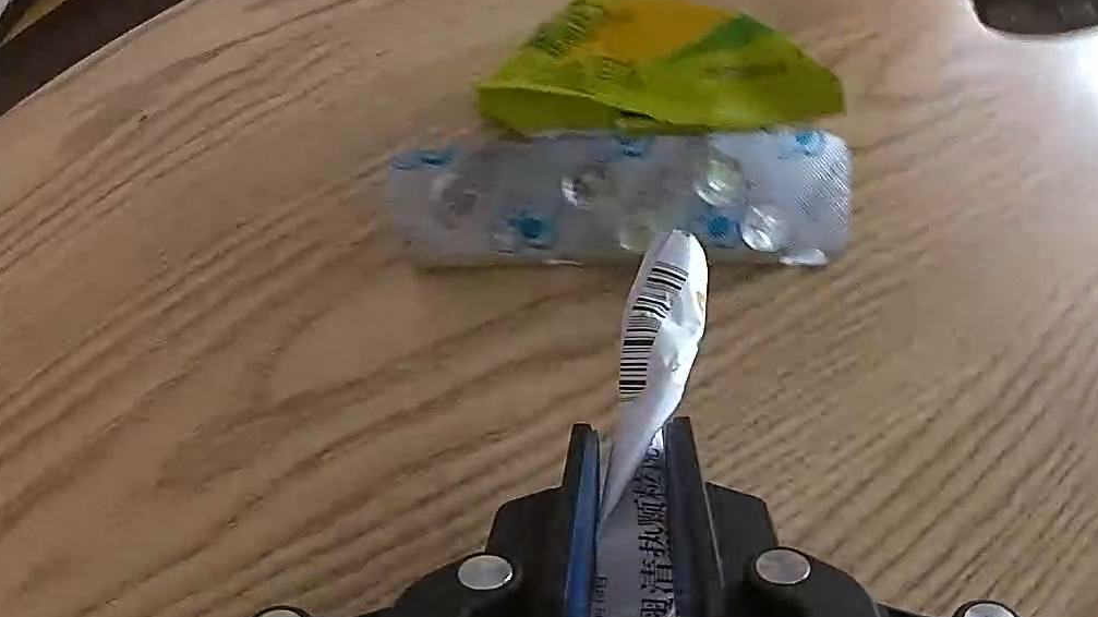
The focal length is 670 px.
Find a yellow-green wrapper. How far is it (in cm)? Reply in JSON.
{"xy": [665, 61], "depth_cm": 14.3}
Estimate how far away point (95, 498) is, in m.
0.13
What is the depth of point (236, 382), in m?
0.15
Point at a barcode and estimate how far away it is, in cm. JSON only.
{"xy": [636, 362], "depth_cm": 11.8}
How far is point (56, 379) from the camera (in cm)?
14.1
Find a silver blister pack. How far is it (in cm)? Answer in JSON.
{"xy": [622, 208], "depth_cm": 14.9}
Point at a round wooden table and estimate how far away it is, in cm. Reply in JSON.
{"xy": [76, 399], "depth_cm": 14.0}
